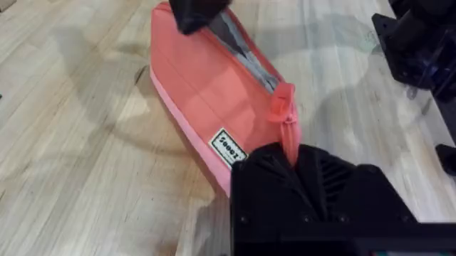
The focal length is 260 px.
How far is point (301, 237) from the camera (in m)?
0.113
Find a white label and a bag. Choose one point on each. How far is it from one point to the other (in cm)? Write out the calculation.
White label: pixel (226, 148), depth ≈ 20.2 cm
Bag: pixel (225, 93), depth ≈ 20.1 cm
Difference in the image plane ≈ 4.3 cm
Depth difference = 20.2 - 20.1 = 0.1 cm
Total distance = √(difference in the image plane² + depth difference²) = √(4.3² + 0.1²) = 4.3 cm
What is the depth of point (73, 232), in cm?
20.5
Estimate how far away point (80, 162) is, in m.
0.238
